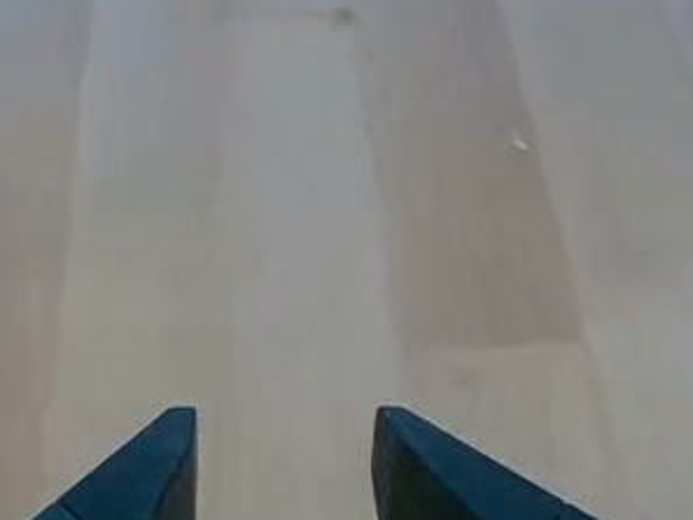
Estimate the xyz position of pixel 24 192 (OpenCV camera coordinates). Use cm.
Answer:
(-10.3, -2.2, 23.0)

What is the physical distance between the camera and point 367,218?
8.80 inches

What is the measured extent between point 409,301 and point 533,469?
0.052 m

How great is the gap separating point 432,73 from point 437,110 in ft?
0.051

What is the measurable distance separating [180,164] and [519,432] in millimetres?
126

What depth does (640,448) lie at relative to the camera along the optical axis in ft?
0.621

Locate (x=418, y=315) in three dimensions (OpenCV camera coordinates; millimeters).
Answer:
(18, 15, 207)

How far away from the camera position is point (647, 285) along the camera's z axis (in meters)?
0.212

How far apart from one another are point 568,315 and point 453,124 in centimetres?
7.0

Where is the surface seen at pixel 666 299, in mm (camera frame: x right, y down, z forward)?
(80, 11, 210)

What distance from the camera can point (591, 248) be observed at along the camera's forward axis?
0.218 m

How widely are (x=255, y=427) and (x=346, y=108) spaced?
108 mm

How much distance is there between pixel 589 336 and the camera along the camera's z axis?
0.204 meters

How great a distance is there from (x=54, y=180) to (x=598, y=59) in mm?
174

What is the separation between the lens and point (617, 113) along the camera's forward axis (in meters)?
0.242

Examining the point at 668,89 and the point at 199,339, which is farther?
the point at 668,89

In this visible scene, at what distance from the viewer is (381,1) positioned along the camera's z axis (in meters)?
0.269

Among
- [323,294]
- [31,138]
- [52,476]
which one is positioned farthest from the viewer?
[31,138]

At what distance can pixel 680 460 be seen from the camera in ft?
0.616

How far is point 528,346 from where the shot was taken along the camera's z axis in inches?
7.98

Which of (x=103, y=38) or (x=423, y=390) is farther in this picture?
(x=103, y=38)

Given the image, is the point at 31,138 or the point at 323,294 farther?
the point at 31,138

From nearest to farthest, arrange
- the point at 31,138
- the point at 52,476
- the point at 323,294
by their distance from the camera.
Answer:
1. the point at 52,476
2. the point at 323,294
3. the point at 31,138
